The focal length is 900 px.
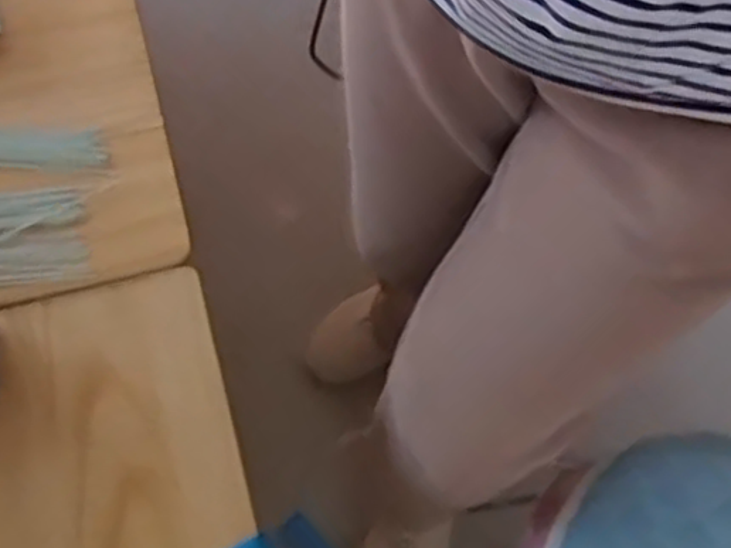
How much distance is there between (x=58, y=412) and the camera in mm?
661

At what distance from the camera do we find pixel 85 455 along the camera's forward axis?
2.159 feet

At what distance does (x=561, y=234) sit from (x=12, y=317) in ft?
1.34

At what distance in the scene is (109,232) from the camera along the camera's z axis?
694 millimetres

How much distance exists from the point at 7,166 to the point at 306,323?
0.58m

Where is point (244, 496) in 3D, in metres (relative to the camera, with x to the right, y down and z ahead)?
(-0.088, 0.158, 0.656)

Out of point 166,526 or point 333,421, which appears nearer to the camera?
point 166,526

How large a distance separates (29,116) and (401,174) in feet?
1.02

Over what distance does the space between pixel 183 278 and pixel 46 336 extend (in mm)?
112

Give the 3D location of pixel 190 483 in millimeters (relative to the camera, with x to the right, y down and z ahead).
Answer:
(-128, 151, 661)

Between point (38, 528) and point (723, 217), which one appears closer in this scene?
point (723, 217)

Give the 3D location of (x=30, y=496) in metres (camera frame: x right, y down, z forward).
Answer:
(-0.240, 0.158, 0.643)

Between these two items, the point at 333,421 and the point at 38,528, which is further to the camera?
the point at 333,421

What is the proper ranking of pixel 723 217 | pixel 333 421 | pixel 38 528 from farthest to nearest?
pixel 333 421, pixel 38 528, pixel 723 217

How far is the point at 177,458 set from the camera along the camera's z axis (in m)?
0.67

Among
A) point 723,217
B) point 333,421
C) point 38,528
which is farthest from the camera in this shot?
point 333,421

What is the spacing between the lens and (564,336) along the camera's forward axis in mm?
566

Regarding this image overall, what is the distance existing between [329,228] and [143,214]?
22.47 inches

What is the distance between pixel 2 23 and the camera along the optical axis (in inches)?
28.72

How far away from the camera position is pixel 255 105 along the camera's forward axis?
4.085ft

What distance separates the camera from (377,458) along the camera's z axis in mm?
1170

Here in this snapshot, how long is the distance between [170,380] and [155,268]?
8.7cm

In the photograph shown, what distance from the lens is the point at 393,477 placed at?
1.17 meters
